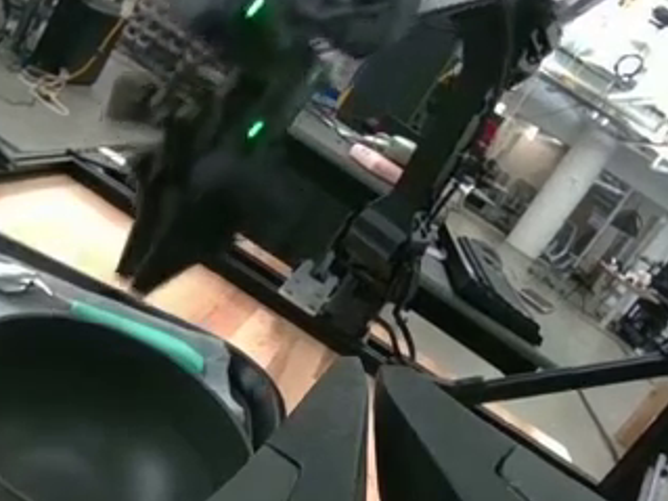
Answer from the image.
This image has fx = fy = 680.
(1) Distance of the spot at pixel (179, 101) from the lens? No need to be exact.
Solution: 17 inches
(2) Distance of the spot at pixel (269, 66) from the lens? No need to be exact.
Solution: 17 inches
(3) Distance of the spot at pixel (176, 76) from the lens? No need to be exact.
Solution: 17 inches
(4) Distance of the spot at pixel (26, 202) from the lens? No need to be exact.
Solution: 25 inches
